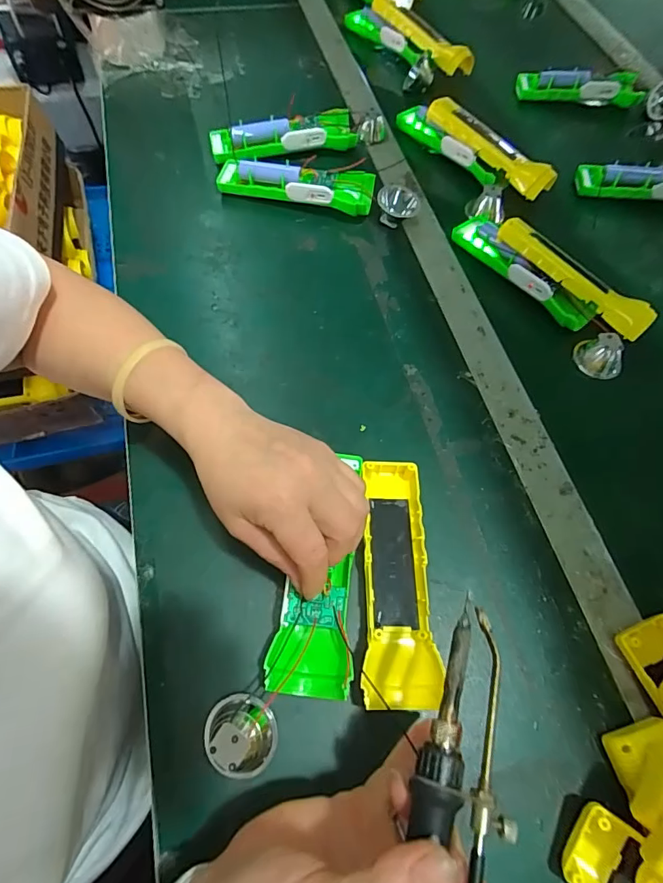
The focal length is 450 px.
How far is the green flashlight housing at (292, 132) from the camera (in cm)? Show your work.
Edges: (210, 150), (354, 128)
Real size ≈ 16.6 cm
Size in pixels = sqrt((354 - 210)^2 + (150 - 128)^2) = 146 px
Depth = focal length * real size / size in pixels = 450 * 16.6 / 146 = 51.2 cm
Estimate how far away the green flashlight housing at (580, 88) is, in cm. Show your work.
Edges: (514, 83), (646, 92)
Real size ≈ 17.9 cm
Size in pixels = sqrt((646 - 514)^2 + (92 - 83)^2) = 132 px
Depth = focal length * real size / size in pixels = 450 * 17.9 / 132 = 61.0 cm
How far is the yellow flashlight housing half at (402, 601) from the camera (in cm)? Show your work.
Edges: (404, 462), (402, 711)
Real size ≈ 17.4 cm
Size in pixels = sqrt((404 - 402)^2 + (711 - 462)^2) = 249 px
Depth = focal length * real size / size in pixels = 450 * 17.4 / 249 = 31.4 cm
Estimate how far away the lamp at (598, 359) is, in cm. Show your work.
Edges: (571, 356), (623, 356)
Real size ≈ 4.8 cm
Size in pixels = 623 - 571 = 52 px
Depth = focal length * real size / size in pixels = 450 * 4.8 / 52 = 41.5 cm
